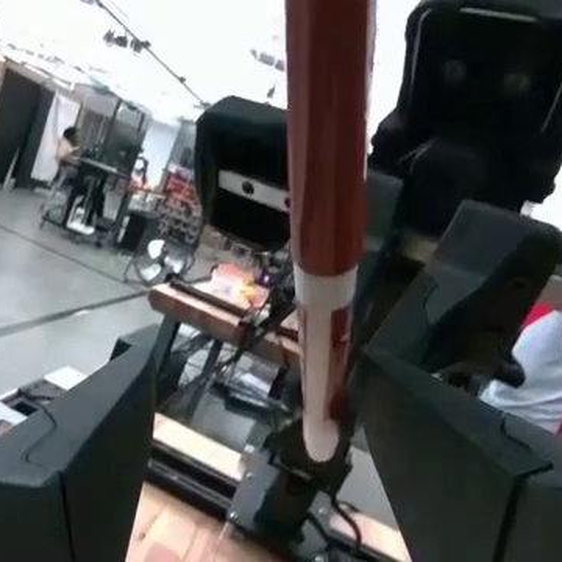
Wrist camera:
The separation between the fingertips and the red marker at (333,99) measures 6.2 cm.
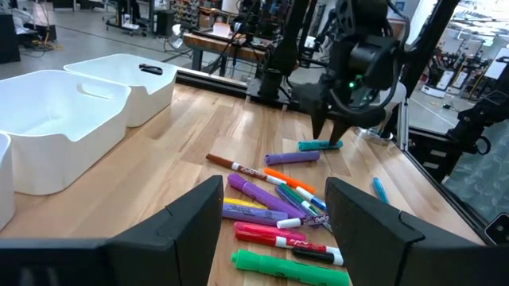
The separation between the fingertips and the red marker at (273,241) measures 20.0 cm.
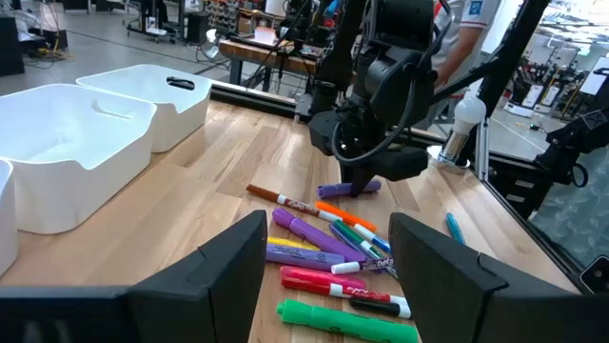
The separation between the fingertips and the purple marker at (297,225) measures 25.7 cm.
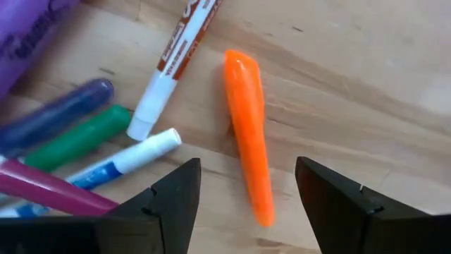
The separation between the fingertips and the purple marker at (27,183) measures 9.5 cm.
